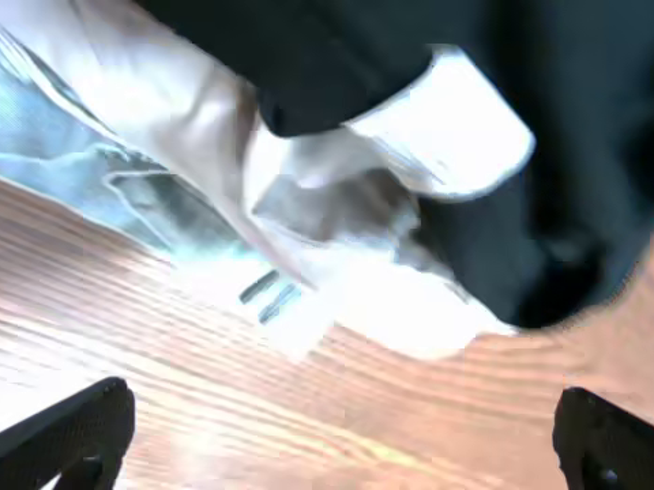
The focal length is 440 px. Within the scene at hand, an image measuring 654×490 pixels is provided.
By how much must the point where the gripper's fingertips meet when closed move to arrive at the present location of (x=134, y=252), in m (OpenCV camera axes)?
(-0.096, -0.030, 0.123)

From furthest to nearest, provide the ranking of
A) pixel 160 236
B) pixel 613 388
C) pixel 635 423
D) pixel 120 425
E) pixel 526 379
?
pixel 613 388 → pixel 526 379 → pixel 160 236 → pixel 120 425 → pixel 635 423

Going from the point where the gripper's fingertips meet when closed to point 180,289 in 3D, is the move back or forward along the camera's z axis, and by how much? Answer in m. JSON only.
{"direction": "forward", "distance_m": 0.134}

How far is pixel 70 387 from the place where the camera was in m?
0.224

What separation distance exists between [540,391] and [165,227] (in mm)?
309

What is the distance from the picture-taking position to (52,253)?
0.206 meters

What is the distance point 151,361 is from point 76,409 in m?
0.167

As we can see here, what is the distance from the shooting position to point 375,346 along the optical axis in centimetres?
27.8

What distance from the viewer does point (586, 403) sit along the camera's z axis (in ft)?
0.269

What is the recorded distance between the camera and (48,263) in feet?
0.679

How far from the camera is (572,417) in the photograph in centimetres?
8.7

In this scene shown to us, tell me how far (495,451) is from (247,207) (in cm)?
31.3

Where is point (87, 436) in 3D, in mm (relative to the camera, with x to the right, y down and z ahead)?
(-43, 35, 81)

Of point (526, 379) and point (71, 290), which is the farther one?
point (526, 379)

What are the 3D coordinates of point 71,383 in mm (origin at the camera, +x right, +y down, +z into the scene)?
(-127, 69, 224)

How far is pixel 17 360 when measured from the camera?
0.699ft

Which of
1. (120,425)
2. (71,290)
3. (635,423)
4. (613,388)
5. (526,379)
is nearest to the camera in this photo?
(635,423)

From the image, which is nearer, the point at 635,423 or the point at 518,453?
the point at 635,423

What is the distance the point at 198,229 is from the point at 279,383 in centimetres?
11.8

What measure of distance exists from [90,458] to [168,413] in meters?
0.175

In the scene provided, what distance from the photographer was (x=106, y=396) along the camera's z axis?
0.286ft

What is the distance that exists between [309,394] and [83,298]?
137mm

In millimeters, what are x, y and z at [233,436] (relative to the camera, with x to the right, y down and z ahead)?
(-55, 113, 262)

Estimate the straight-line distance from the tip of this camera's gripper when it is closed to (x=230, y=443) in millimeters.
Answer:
196

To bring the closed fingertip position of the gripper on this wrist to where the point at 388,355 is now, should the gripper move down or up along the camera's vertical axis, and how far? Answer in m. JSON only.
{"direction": "down", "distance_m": 0.038}

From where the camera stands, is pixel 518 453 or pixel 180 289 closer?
pixel 180 289

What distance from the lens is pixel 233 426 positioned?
0.853 ft
